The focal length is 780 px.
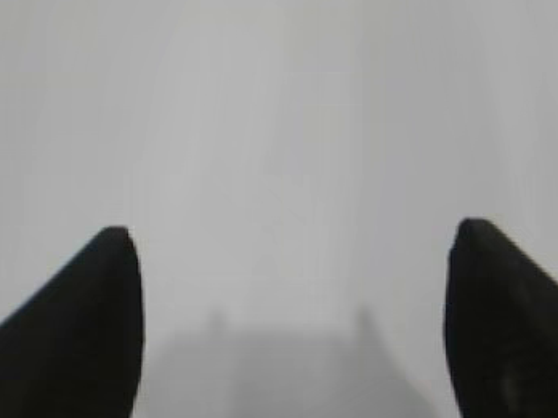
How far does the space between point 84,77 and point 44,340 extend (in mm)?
282

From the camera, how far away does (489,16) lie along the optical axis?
37.1cm

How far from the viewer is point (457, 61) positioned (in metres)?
0.36

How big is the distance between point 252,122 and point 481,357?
0.25m

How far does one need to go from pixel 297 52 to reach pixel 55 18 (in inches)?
4.61

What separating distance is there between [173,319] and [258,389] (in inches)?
1.61

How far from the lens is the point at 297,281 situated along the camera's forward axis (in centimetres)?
30.6

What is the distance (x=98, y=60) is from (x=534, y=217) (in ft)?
0.67

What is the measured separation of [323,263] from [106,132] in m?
0.11

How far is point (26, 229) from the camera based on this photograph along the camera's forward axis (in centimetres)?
31.8

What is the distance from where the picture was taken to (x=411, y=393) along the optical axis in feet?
0.94

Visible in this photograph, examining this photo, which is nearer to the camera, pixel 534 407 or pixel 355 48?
pixel 534 407

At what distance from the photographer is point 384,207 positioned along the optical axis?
32.1cm

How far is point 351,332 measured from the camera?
0.30 metres

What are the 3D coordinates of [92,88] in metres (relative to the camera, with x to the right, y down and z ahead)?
(-0.083, -0.054, 0.351)

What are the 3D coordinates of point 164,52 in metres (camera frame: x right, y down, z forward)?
(-0.053, -0.073, 0.361)

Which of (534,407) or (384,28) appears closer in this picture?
(534,407)

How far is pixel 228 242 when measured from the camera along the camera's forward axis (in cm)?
31.4

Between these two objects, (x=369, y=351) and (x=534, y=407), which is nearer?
(x=534, y=407)

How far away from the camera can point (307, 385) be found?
0.29m

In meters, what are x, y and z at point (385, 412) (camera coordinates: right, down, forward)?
(0.037, 0.070, 0.282)
